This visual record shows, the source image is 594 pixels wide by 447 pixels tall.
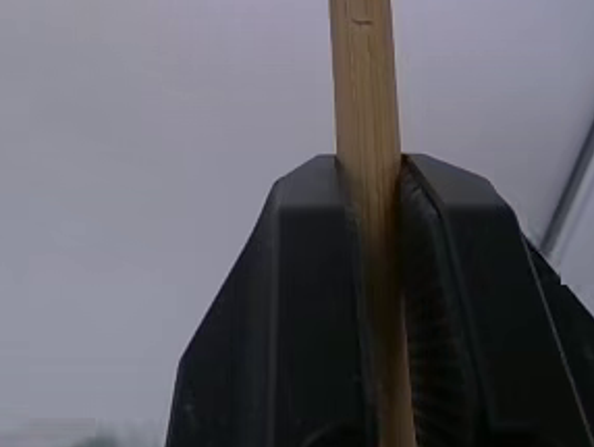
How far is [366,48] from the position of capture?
0.101 m

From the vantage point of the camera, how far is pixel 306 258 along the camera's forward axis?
0.073m

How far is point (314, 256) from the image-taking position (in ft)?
0.242

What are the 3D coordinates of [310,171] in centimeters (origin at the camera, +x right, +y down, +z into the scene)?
(0.2, -0.6, 9.4)

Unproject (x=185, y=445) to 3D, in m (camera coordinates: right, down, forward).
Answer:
(-0.008, 0.017, 0.064)

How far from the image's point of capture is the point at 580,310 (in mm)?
72

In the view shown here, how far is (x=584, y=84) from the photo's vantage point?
67.0cm

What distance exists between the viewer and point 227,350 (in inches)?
2.73

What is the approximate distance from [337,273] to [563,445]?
0.073 feet

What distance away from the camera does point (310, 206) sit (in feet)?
0.264

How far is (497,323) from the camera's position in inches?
2.70

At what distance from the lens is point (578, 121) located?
682 millimetres

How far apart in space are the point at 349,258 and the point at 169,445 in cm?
2.2

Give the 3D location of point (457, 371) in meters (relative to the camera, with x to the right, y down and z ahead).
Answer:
(0.013, 0.012, 0.068)
